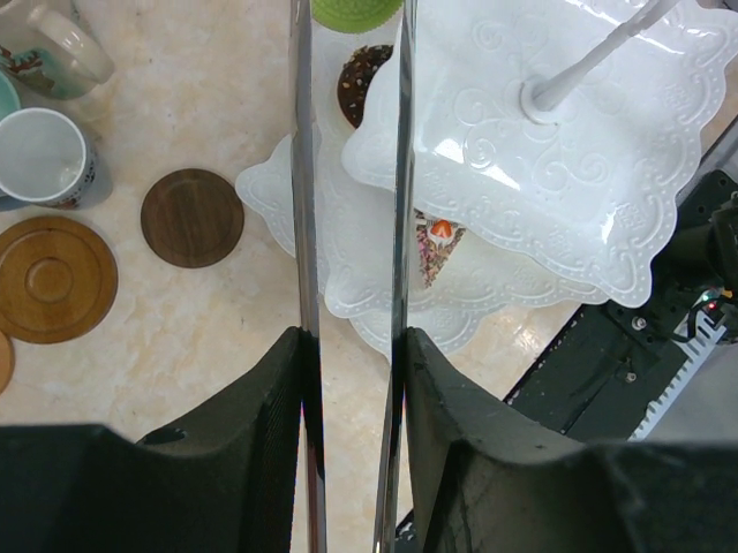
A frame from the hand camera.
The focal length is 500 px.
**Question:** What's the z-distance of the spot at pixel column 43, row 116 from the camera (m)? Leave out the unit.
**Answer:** 0.352

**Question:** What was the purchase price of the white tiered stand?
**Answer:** Cannot be determined from the photo.

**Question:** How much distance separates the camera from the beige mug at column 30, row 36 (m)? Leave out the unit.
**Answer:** 0.333

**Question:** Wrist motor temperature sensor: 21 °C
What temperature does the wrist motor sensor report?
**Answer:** The wrist motor sensor reports a temperature of 21 °C.

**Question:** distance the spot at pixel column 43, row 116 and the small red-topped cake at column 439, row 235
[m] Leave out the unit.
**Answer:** 0.298

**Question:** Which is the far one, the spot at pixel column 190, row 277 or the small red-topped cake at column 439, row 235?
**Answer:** spot at pixel column 190, row 277

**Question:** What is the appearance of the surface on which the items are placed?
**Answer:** The items are on a light beige surface with a mottled, marble-like pattern.

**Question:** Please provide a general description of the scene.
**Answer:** A gripper with two long metallic fingers extends over a table, in front of a white tiered stand with scalloped edges and an embossed pattern. Food-like items rest on the stand, including one with a chocolate-coloured, sprinkled top. Mugs and round brown wooden pieces are on the left, and black mechanical equipment is on the right.

